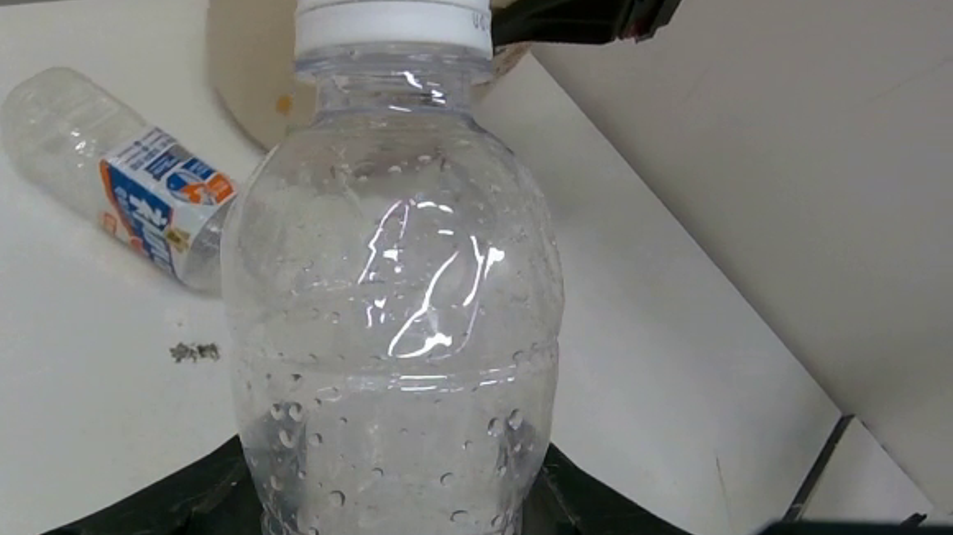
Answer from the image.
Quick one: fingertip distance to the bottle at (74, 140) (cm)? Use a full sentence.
The Euclidean distance from the gripper fingertips to the bottle at (74, 140) is 34 cm.

